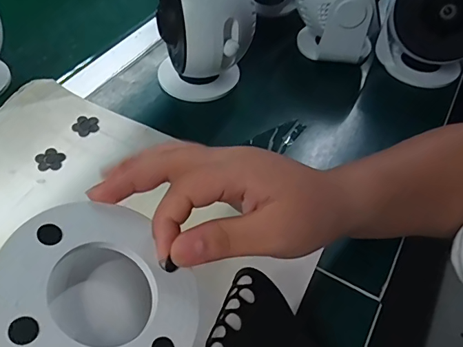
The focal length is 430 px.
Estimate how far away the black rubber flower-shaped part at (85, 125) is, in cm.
43.1
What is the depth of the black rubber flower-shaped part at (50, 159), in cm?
40.3
